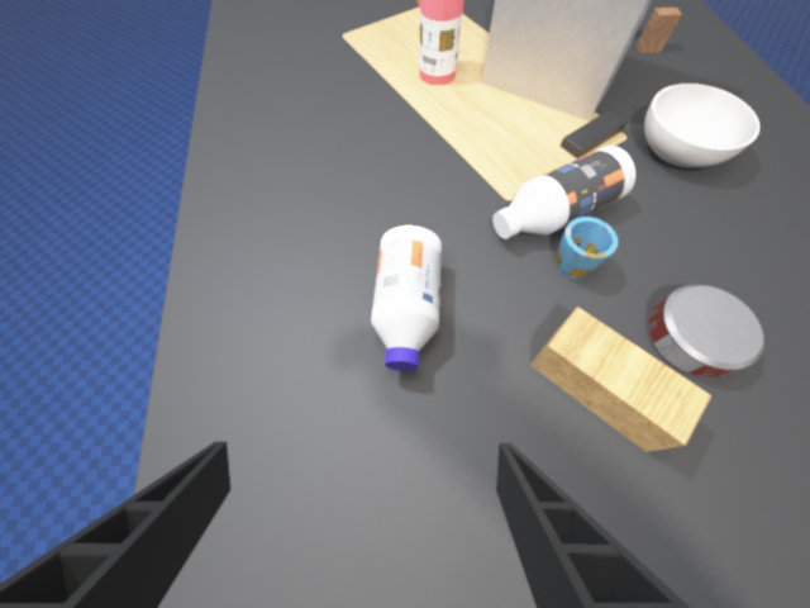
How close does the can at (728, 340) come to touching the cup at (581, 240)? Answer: 7 centimetres
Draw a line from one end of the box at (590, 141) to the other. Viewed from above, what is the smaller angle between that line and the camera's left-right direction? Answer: 36 degrees
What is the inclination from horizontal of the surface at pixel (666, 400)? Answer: 0 degrees
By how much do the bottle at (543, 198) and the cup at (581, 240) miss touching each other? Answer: 1 centimetre
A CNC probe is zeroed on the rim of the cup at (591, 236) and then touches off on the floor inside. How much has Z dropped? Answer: 5 centimetres
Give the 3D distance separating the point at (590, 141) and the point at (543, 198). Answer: 17 centimetres
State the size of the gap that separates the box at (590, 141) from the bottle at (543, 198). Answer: 3 centimetres
